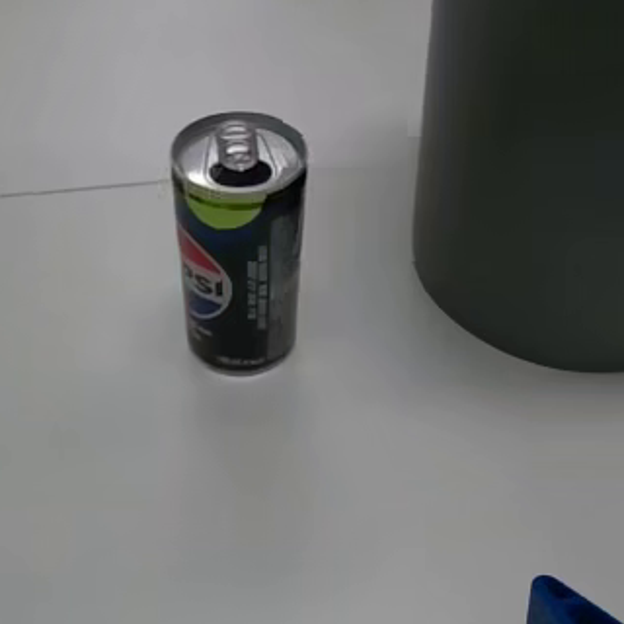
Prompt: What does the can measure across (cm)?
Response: 5.0

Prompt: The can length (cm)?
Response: 11.4

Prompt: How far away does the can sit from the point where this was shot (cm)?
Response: 29.8

